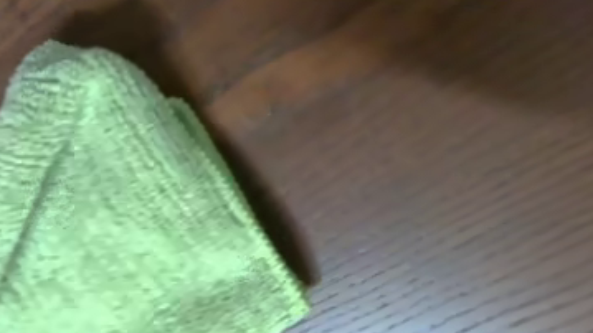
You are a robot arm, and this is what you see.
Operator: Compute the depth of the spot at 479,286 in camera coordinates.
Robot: Approx. 0.169 m
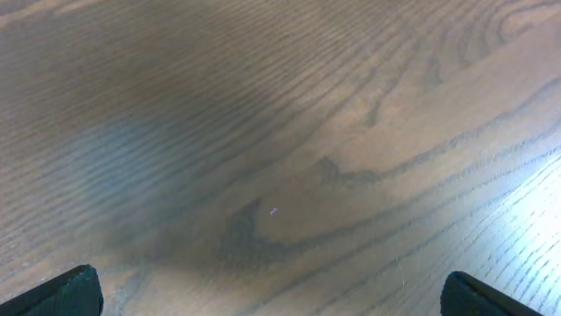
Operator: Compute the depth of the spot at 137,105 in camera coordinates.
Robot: Approx. 0.231 m
